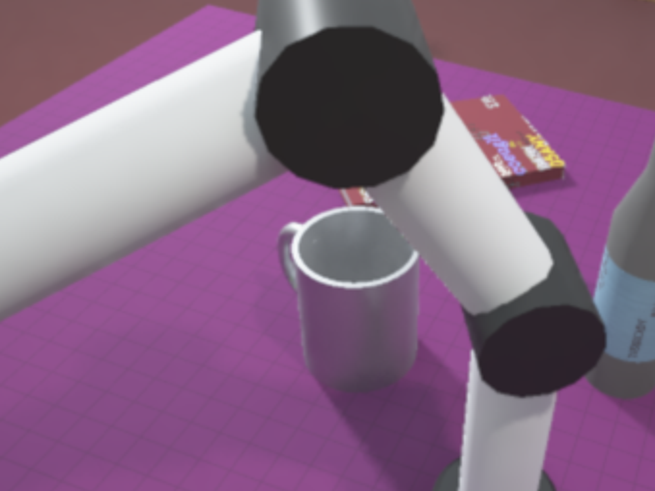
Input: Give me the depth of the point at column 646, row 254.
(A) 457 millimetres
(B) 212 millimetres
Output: A
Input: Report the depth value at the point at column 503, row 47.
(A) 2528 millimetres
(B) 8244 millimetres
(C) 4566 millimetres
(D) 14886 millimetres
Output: A
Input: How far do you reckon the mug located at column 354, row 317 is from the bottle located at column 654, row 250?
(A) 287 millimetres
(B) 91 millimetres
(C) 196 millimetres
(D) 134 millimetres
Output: C
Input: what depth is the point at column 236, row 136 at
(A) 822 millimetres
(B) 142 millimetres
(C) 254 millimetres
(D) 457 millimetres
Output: C
